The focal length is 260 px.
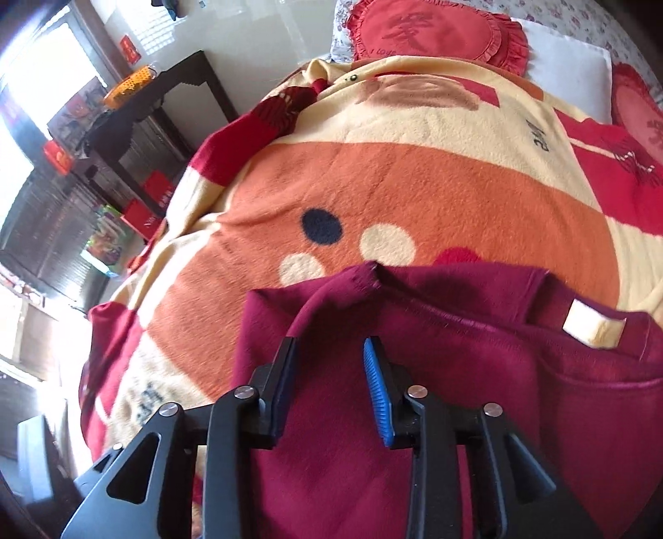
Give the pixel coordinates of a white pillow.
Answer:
(568, 66)

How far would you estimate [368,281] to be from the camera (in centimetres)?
11.7

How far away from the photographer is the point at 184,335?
18.7 cm

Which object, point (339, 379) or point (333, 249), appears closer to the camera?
point (339, 379)

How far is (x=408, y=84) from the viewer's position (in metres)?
0.20

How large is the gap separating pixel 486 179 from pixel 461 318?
0.326ft

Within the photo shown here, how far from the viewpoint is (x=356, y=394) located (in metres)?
0.12

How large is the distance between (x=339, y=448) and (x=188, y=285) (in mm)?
184

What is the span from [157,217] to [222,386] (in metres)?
1.32

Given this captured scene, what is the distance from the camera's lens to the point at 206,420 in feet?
0.21

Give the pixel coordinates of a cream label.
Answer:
(592, 324)

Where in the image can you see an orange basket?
[128,83]

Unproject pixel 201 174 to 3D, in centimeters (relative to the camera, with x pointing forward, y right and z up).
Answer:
(22.7, -13.8, 10.9)

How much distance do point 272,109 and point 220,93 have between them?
4.812 ft

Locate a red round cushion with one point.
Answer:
(431, 29)

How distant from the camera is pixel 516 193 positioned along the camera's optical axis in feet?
0.42

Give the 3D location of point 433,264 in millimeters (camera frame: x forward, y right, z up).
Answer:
(141, 59, 8)

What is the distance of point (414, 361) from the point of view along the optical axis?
113mm

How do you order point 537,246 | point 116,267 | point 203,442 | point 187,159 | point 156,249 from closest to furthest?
point 203,442 < point 537,246 < point 156,249 < point 116,267 < point 187,159

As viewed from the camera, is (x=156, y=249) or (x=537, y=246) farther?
(x=156, y=249)

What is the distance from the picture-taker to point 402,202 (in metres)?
0.15

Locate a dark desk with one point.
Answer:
[157, 87]

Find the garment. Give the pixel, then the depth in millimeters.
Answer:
(414, 353), 114 millimeters
